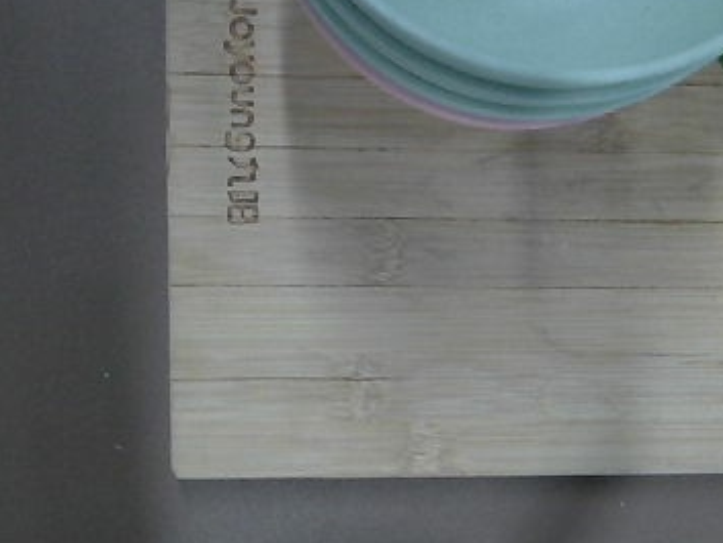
depth at the wooden board at (539, 343) (cm) = 31.5
pixel (41, 281) depth estimate (cm) = 31.9
pixel (623, 511) camera range (cm) = 33.0
measured distance pixel (404, 27) to the wooden board at (539, 343) (cm) = 14.4
